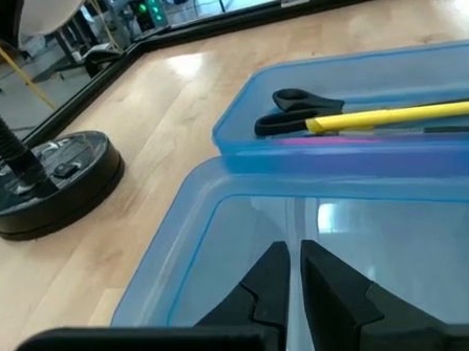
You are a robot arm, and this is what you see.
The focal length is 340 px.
In the end effector's own frame, reaching the yellow marker located at <403, 113> takes a move of 106 mm to the right, 23 mm up and 183 mm forward.
